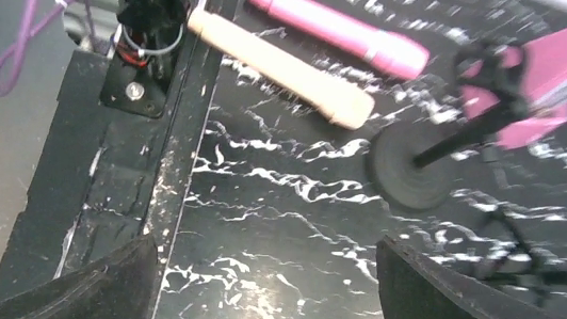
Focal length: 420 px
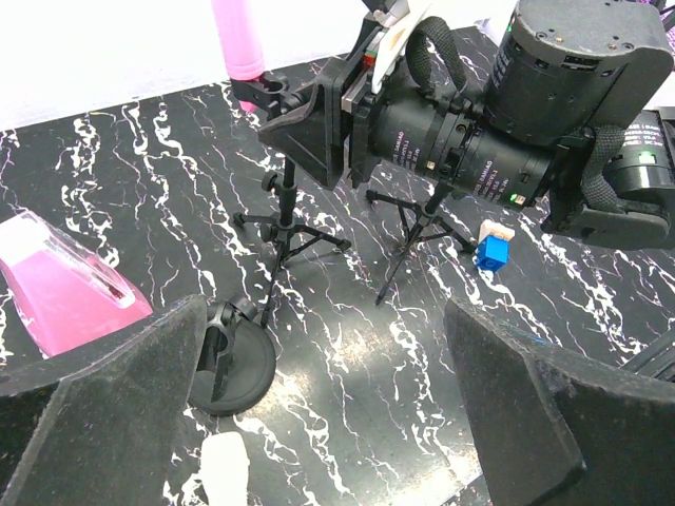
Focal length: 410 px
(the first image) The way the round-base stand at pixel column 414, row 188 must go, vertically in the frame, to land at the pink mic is up.
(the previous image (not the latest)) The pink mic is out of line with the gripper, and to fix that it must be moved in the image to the left.
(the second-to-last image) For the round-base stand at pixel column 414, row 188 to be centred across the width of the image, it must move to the left.
